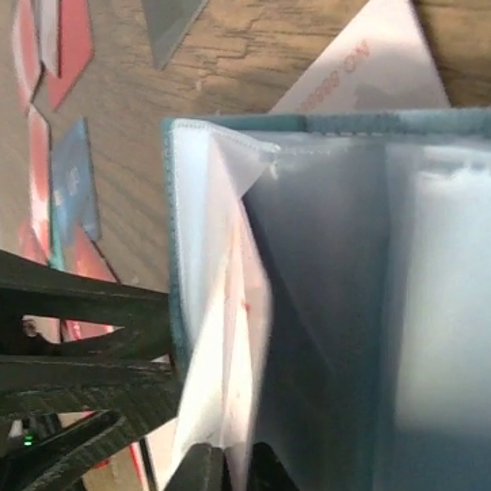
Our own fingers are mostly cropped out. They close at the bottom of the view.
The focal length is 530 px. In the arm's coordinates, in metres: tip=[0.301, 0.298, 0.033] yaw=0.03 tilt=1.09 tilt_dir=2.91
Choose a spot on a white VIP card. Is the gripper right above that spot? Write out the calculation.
White VIP card: at (379, 64)
Spot straight below the gripper: (300, 452)
Offset right in the image ≈ 0.013 m
Offset up in the image ≈ 0.069 m
Image right, in the arm's axes = (cos(yaw), sin(yaw)) = (cos(0.03), sin(0.03)) = (1.000, 0.030)
Image up, in the arm's axes = (-sin(yaw), cos(yaw)) = (-0.030, 1.000)
Move = offset right × image right + offset up × image up = 0.013 × (1.000, 0.030) + 0.069 × (-0.030, 1.000) = (0.011, 0.069) m
Target = tip + move = (0.301, 0.298) + (0.011, 0.069) = (0.312, 0.367) m
Length of the move = √(0.011² + 0.069²) = 0.070 m
Lined up (within 0.02 m)? 0.070 ≥ 0.02, so no
